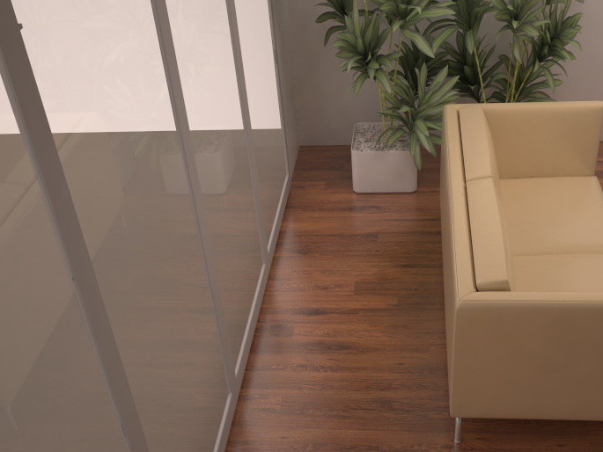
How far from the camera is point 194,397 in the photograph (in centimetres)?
295

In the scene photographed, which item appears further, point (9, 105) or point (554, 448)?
point (554, 448)

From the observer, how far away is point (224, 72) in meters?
3.51

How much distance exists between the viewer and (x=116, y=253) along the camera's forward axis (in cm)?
221

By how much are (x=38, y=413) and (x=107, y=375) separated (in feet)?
1.26

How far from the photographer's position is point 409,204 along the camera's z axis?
5.04 metres

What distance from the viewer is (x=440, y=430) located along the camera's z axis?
3.41m

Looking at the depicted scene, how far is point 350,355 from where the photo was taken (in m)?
3.87

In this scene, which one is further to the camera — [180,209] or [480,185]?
[480,185]

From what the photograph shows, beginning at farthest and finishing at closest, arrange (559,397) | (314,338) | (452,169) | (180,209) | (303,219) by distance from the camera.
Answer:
(303,219) > (314,338) > (452,169) > (559,397) > (180,209)

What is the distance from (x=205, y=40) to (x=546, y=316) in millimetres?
1727

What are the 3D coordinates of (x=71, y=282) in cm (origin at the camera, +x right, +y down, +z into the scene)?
(-56, 14, 192)

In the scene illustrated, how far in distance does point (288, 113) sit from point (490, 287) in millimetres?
2687

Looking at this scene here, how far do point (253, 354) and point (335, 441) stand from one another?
0.73 metres

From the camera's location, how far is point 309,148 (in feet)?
19.0

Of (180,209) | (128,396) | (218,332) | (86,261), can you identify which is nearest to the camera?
(86,261)

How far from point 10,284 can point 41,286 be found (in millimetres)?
139

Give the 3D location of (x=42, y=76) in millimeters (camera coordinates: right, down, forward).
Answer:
(-583, -336, 1806)

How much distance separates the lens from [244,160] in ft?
12.8

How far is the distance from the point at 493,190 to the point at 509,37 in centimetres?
211

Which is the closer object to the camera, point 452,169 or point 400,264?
point 452,169

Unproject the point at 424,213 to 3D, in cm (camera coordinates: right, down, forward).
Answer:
(78, -8, 493)

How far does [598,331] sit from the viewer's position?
9.53 feet
